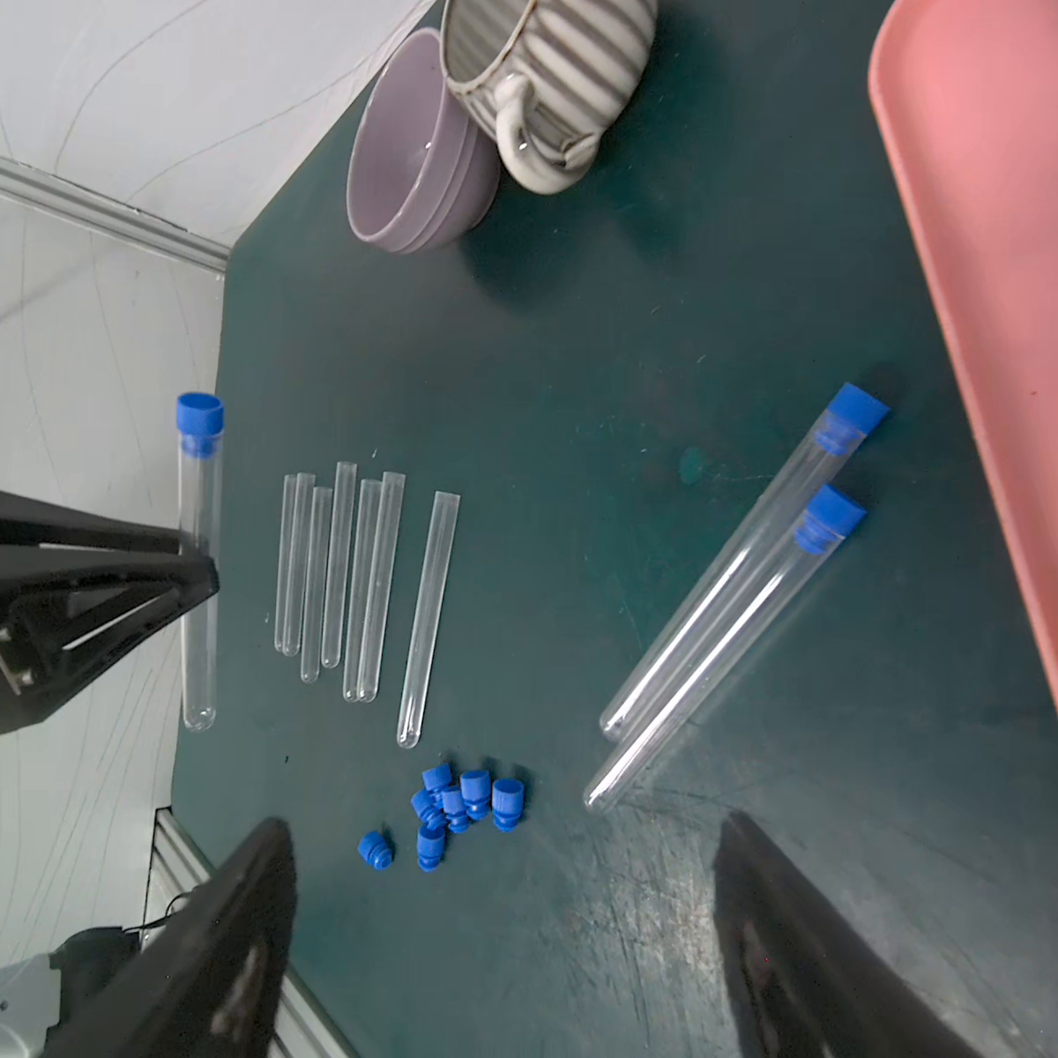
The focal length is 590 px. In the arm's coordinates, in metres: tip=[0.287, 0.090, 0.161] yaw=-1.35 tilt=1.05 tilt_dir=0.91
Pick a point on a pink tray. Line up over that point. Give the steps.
Pink tray: at (1018, 367)
Going straight down, the gripper lands at: (851, 772)
Error right in the picture ≈ 0.062 m
Error up in the picture ≈ 0.109 m
Picture right, in the arm's axes = (cos(yaw), sin(yaw)) = (cos(-1.35), sin(-1.35)) = (0.219, -0.976)
Picture up, in the arm's axes = (-sin(yaw), cos(yaw)) = (0.976, 0.219)
Move = error right × picture right + error up × picture up = 0.062 × (0.219, -0.976) + 0.109 × (0.976, 0.219) = (0.120, -0.037) m
Target = tip + move = (0.287, 0.090) + (0.120, -0.037) = (0.407, 0.053) m
Length of the move = √(0.120² + (-0.037)²) = 0.126 m
Lined up already (within 0.02 m)? 0.126 ≥ 0.02, so no
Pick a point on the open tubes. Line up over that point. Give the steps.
Open tubes: at (338, 567)
Going straight down, the gripper lands at: (851, 772)
Error right in the picture ≈ -0.361 m
Error up in the picture ≈ 0.112 m
Picture right, in the arm's axes = (cos(yaw), sin(yaw)) = (cos(-1.35), sin(-1.35)) = (0.219, -0.976)
Picture up, in the arm's axes = (-sin(yaw), cos(yaw)) = (0.976, 0.219)
Move = error right × picture right + error up × picture up = -0.361 × (0.219, -0.976) + 0.112 × (0.976, 0.219) = (0.030, 0.377) m
Target = tip + move = (0.287, 0.090) + (0.030, 0.377) = (0.317, 0.467) m
Length of the move = √(0.030² + 0.377²) = 0.378 m
Lined up already (within 0.02 m)? 0.378 ≥ 0.02, so no
